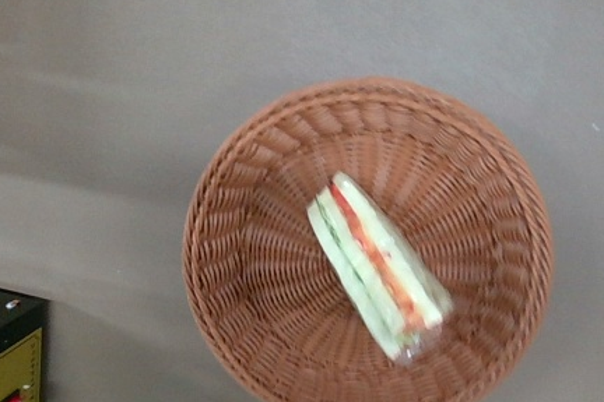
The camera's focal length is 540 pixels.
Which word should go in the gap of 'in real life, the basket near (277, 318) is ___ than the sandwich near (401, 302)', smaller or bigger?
bigger

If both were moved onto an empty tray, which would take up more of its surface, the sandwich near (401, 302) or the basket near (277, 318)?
the basket

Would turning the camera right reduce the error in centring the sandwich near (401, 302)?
yes

